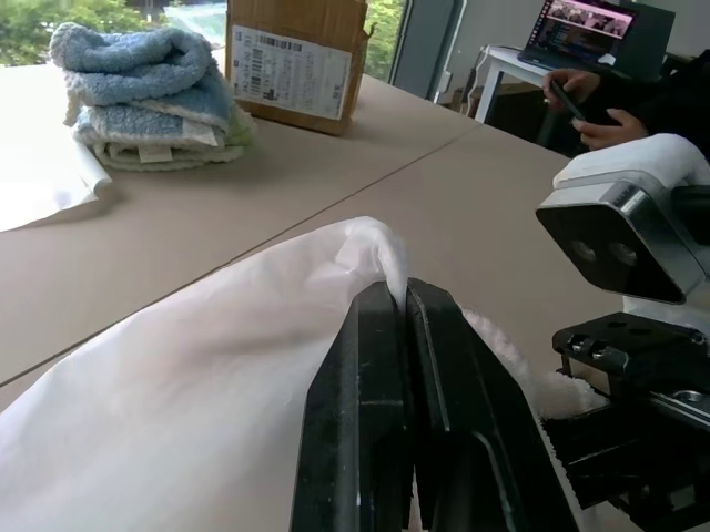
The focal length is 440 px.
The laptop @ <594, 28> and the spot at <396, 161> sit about 146.7 cm from each other.
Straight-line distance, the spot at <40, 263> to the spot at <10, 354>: 7.1 cm.
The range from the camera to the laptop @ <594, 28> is 148.2 cm.
